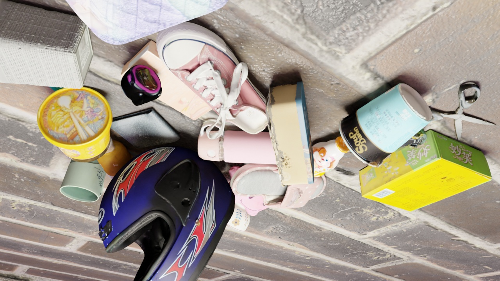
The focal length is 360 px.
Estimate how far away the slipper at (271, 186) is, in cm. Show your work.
Edge pixels: (230, 185), (326, 185)
Actual size across the view ≈ 21.3 cm
Apparent size = 326 - 230 = 96 px
Depth = focal length × actual size / apparent size = 360 × 21.3 / 96 = 79.9 cm
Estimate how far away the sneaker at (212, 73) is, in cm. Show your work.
Edge pixels: (182, 22), (252, 134)
Actual size across the view ≈ 20.2 cm
Apparent size = √((252 - 182)² + (134 - 22)²) = 132 px
Depth = focal length × actual size / apparent size = 360 × 20.2 / 132 = 55.1 cm
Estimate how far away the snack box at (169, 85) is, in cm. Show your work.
Edge pixels: (138, 51), (196, 119)
Actual size across the view ≈ 15.2 cm
Apparent size = √((196 - 138)² + (119 - 51)²) = 89 px
Depth = focal length × actual size / apparent size = 360 × 15.2 / 89 = 61.5 cm
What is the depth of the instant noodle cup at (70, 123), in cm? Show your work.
Edge pixels: (37, 120), (112, 120)
Actual size across the view ≈ 14.0 cm
Apparent size = 112 - 37 = 75 px
Depth = focal length × actual size / apparent size = 360 × 14.0 / 75 = 67.2 cm
